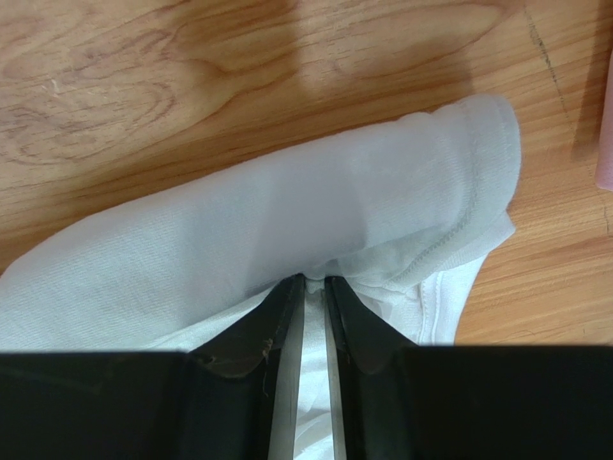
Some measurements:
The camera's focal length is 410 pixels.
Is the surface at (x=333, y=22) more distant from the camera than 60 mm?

yes

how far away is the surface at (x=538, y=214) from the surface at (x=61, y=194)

approx. 161 mm

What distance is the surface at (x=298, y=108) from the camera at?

approx. 108 mm

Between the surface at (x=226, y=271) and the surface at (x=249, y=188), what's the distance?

approx. 28 mm

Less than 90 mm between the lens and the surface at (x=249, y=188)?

no

